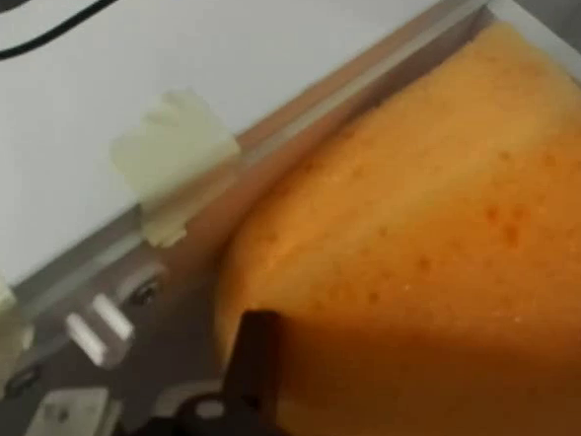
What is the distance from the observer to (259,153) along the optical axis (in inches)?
6.38

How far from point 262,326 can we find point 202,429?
1.58 inches

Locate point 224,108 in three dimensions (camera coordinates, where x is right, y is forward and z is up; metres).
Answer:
(-0.014, 0.156, 0.023)

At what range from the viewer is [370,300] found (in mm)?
155

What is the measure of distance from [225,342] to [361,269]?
0.125ft

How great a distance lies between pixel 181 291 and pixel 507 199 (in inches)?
3.13

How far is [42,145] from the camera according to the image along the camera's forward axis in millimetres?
143

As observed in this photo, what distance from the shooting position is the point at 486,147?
16.4 cm

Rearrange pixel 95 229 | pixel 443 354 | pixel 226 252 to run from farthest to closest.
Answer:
pixel 226 252, pixel 443 354, pixel 95 229

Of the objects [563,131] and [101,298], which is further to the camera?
[563,131]

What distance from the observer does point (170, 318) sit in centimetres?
18.3

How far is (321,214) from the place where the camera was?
16.3 cm

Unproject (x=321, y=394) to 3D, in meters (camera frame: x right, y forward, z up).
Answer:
(0.007, 0.161, -0.040)

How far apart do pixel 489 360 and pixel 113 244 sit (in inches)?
3.29

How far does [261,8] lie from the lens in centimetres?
17.3

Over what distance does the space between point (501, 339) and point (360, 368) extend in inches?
1.25

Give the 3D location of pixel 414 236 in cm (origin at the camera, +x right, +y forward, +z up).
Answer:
(2.7, 15.6, -0.4)

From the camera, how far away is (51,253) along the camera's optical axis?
13.2 centimetres

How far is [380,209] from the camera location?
15.8 centimetres

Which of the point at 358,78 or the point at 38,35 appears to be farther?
the point at 358,78

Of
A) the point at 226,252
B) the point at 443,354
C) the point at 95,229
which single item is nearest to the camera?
the point at 95,229

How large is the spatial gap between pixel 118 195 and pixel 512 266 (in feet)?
0.275

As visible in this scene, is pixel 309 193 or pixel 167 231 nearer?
pixel 167 231
